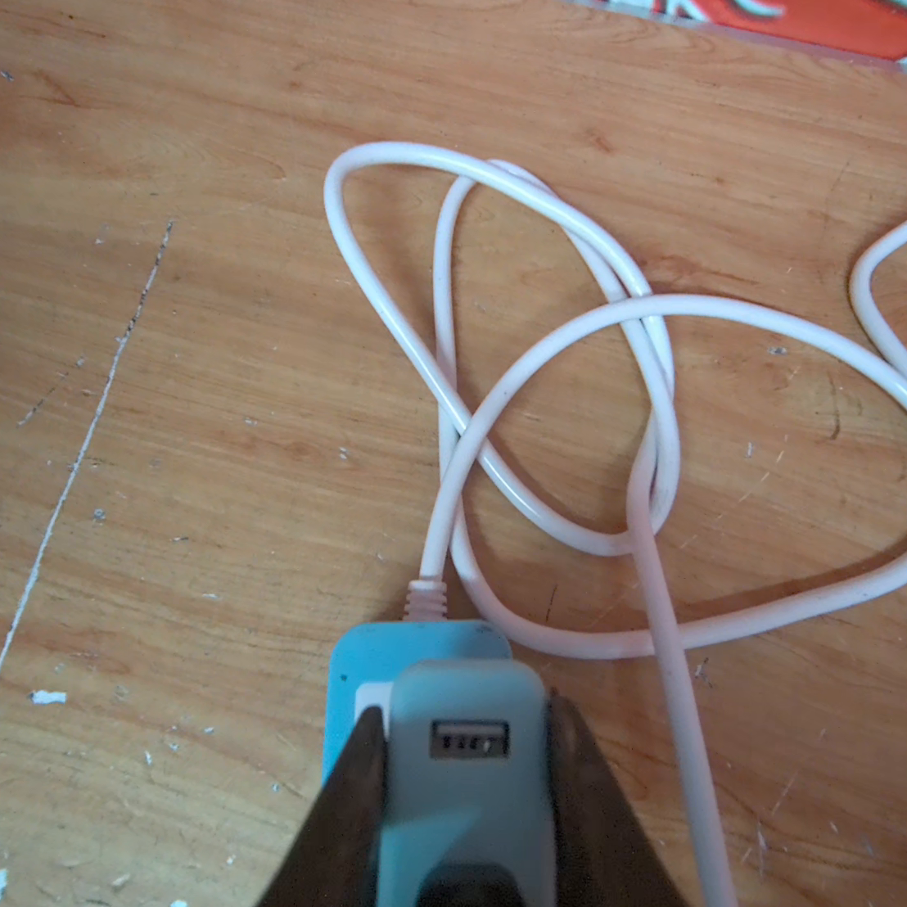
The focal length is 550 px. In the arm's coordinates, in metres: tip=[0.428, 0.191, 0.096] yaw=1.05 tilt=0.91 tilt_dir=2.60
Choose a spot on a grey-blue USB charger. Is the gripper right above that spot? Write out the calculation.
Grey-blue USB charger: at (467, 760)
Going straight down, the gripper lands at: (473, 735)
Error right in the image: about -0.002 m
Error up in the image: about -0.003 m
Image right, in the arm's axes = (cos(yaw), sin(yaw)) = (cos(1.05), sin(1.05)) = (0.498, 0.867)
Image up, in the arm's axes = (-sin(yaw), cos(yaw)) = (-0.867, 0.498)
Move = error right * image right + error up * image up = -0.002 * (0.498, 0.867) + (-0.003) * (-0.867, 0.498) = (0.002, -0.003) m
Goal = tip + move = (0.428, 0.191) + (0.002, -0.003) = (0.430, 0.188) m
Distance to move = sqrt(0.002^2 + (-0.003)^2) = 0.004 m
Lined up (within 0.02 m)? 0.004 < 0.02, so yes
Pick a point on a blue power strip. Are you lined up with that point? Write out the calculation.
Blue power strip: at (365, 657)
Going straight down, the gripper lands at: (473, 735)
Error right in the image: about -0.028 m
Error up in the image: about 0.014 m
Image right, in the arm's axes = (cos(yaw), sin(yaw)) = (cos(1.05), sin(1.05)) = (0.498, 0.867)
Image up, in the arm's axes = (-sin(yaw), cos(yaw)) = (-0.867, 0.498)
Move = error right * image right + error up * image up = -0.028 * (0.498, 0.867) + 0.014 * (-0.867, 0.498) = (-0.026, -0.017) m
Goal = tip + move = (0.428, 0.191) + (-0.026, -0.017) = (0.402, 0.174) m
Distance to move = sqrt((-0.026)^2 + (-0.017)^2) = 0.031 m
Lined up (within 0.02 m)? 0.031 >= 0.02, so no
